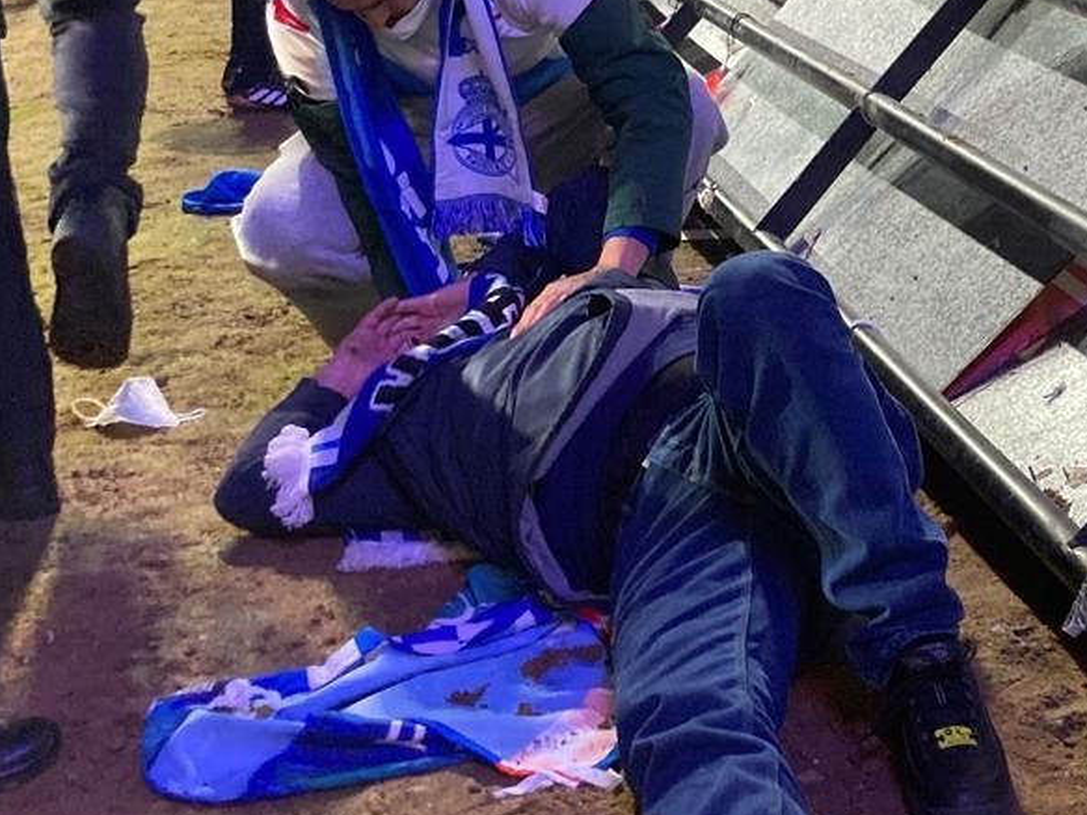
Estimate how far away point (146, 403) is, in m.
3.44
